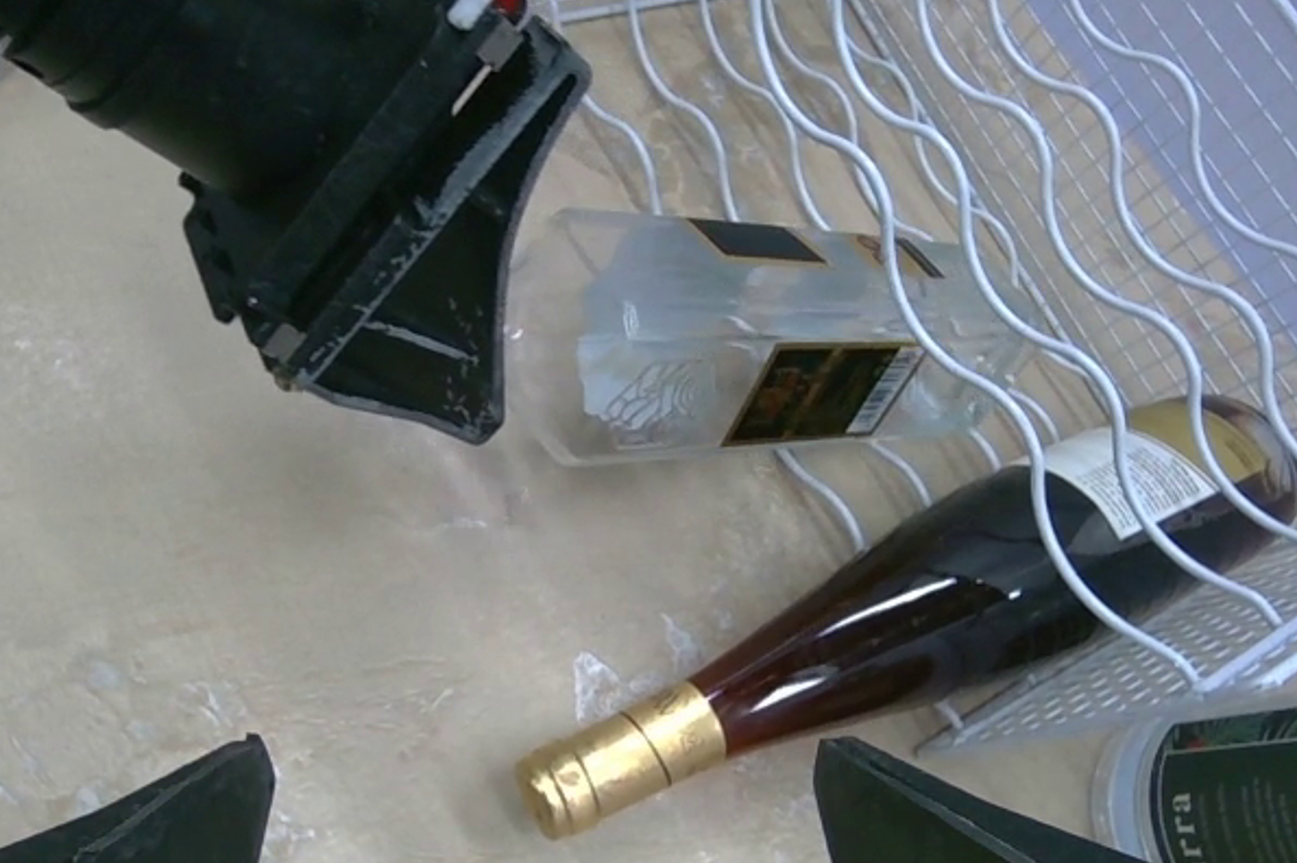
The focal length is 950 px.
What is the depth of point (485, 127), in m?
0.20
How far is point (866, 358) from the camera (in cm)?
31.1
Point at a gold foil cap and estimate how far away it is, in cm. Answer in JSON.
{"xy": [652, 746], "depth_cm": 29.7}
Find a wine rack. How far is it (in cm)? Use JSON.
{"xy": [1147, 147], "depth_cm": 39.7}
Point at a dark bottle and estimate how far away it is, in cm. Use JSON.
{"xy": [953, 609], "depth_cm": 32.2}
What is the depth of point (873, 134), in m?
0.48
